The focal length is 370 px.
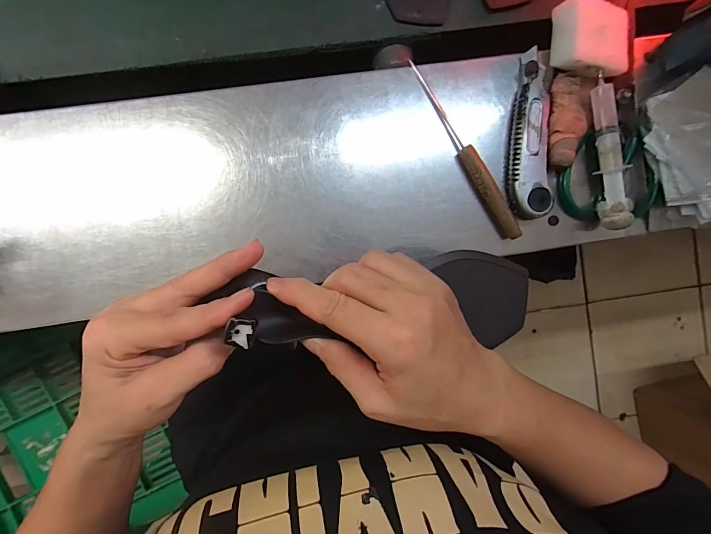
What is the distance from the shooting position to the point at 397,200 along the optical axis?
0.362m

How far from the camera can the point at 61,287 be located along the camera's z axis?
0.344 meters

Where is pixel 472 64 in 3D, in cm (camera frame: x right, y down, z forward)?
(11.6, -20.1, 36.5)

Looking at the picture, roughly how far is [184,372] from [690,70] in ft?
1.689

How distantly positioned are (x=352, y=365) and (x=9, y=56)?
0.443 meters

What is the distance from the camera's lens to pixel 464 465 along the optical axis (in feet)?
0.736

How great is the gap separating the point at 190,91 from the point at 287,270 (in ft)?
0.633

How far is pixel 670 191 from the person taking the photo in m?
0.368

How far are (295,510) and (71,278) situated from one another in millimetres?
298

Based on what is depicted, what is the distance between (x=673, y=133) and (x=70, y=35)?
1.921ft

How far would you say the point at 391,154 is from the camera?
14.22 inches

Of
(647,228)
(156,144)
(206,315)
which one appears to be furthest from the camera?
(647,228)

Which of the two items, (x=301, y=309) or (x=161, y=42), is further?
(x=161, y=42)

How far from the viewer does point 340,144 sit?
357mm

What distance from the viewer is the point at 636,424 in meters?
1.282

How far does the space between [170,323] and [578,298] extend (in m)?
1.377

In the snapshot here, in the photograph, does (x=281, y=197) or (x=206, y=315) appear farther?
(x=281, y=197)

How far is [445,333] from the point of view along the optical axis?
7.95 inches

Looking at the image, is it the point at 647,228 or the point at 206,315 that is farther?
the point at 647,228

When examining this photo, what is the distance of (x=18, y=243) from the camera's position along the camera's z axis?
0.343 meters

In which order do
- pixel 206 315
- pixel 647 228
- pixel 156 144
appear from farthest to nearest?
pixel 647 228 → pixel 156 144 → pixel 206 315

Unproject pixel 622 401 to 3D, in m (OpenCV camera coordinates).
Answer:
(0.933, 0.471, 1.284)

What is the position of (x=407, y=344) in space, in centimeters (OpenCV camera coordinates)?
(2.6, 3.9, 18.6)
